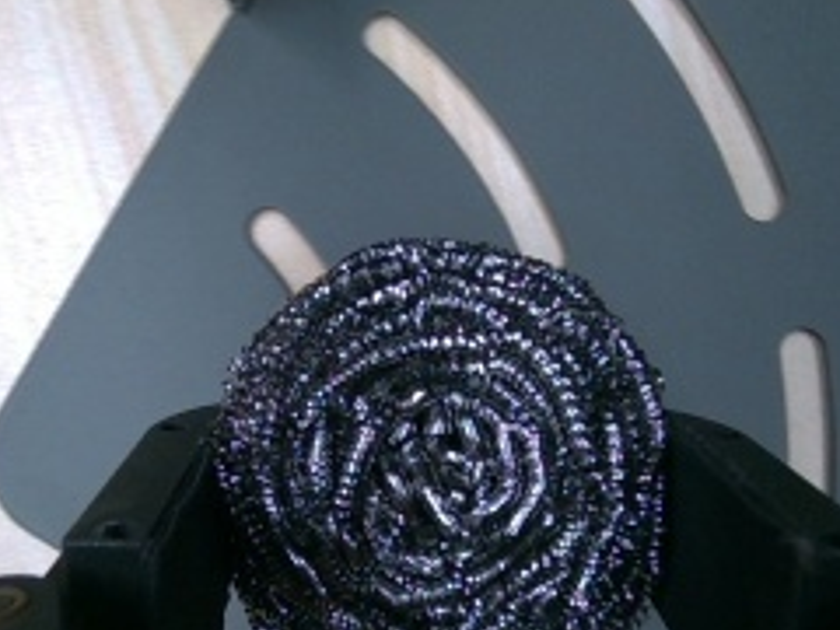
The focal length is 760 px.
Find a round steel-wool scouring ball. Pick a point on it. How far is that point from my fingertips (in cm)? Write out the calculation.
Where the fingertips would meet: at (422, 460), depth ≈ 11.2 cm
Round steel-wool scouring ball: at (439, 432), depth ≈ 7.5 cm
Forward = object depth - fingertip depth = 7.5 - 11.2 = -3.7 cm
Right of the fingertips ≈ -0.1 cm
Down from the fingertips ≈ -0.6 cm
Total distance = sqrt(forward^2 + right^2 + down^2) = sqrt((-3.7)^2 + (-0.1)^2 + (-0.6)^2) = 3.7 cm
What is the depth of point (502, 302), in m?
0.077
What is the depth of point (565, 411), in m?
0.076
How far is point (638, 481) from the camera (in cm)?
7.9
